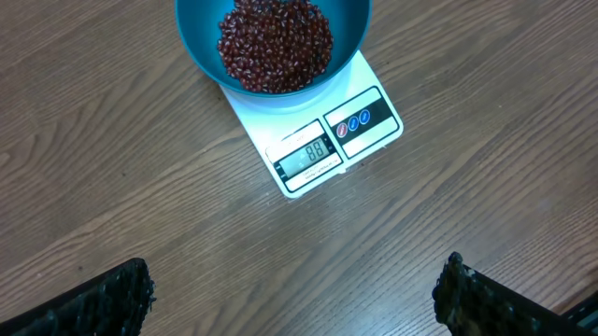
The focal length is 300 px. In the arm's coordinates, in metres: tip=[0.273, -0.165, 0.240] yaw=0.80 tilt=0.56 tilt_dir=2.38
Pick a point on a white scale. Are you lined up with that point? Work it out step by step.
White scale: at (316, 130)
Spot straight below the gripper: (300, 221)
Offset right in the image ≈ 0.016 m
Offset up in the image ≈ 0.101 m
Image right, in the arm's axes = (cos(yaw), sin(yaw)) = (cos(0.80), sin(0.80)) = (0.697, 0.717)
Image up, in the arm's axes = (-sin(yaw), cos(yaw)) = (-0.717, 0.697)
Move = offset right × image right + offset up × image up = 0.016 × (0.697, 0.717) + 0.101 × (-0.717, 0.697) = (-0.061, 0.082) m
Goal = tip + move = (0.273, -0.165) + (-0.061, 0.082) = (0.212, -0.083) m
Distance to move = √((-0.061)² + 0.082²) = 0.102 m
Lined up (within 0.02 m)? 0.102 ≥ 0.02, so no
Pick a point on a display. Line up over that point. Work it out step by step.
Display: at (314, 152)
Spot straight below the gripper: (300, 221)
Offset right in the image ≈ 0.015 m
Offset up in the image ≈ 0.076 m
Image right, in the arm's axes = (cos(yaw), sin(yaw)) = (cos(0.80), sin(0.80)) = (0.697, 0.717)
Image up, in the arm's axes = (-sin(yaw), cos(yaw)) = (-0.717, 0.697)
Move = offset right × image right + offset up × image up = 0.015 × (0.697, 0.717) + 0.076 × (-0.717, 0.697) = (-0.044, 0.064) m
Goal = tip + move = (0.273, -0.165) + (-0.044, 0.064) = (0.229, -0.101) m
Distance to move = √((-0.044)² + 0.064²) = 0.078 m
Lined up before the move (within 0.02 m)? 0.078 ≥ 0.02, so no
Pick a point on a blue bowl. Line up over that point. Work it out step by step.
Blue bowl: at (200, 14)
Spot straight below the gripper: (300, 221)
Offset right in the image ≈ -0.096 m
Offset up in the image ≈ 0.201 m
Image right, in the arm's axes = (cos(yaw), sin(yaw)) = (cos(0.80), sin(0.80)) = (0.697, 0.717)
Image up, in the arm's axes = (-sin(yaw), cos(yaw)) = (-0.717, 0.697)
Move = offset right × image right + offset up × image up = -0.096 × (0.697, 0.717) + 0.201 × (-0.717, 0.697) = (-0.211, 0.071) m
Goal = tip + move = (0.273, -0.165) + (-0.211, 0.071) = (0.062, -0.094) m
Distance to move = √((-0.211)² + 0.071²) = 0.223 m
Lined up before the move (within 0.02 m)? 0.223 ≥ 0.02, so no
